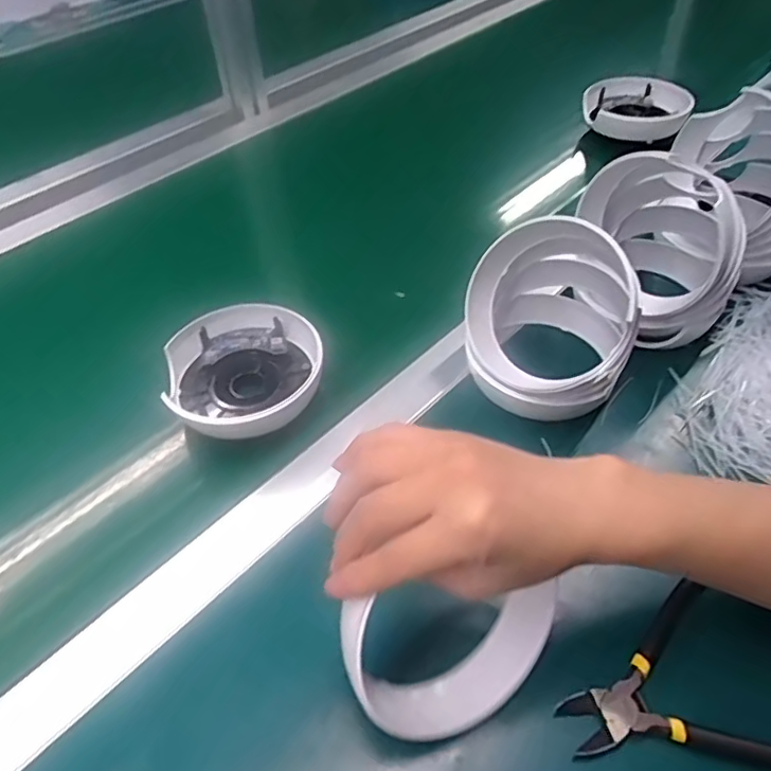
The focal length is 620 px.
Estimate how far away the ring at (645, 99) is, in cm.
72.4
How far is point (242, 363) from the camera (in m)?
0.45
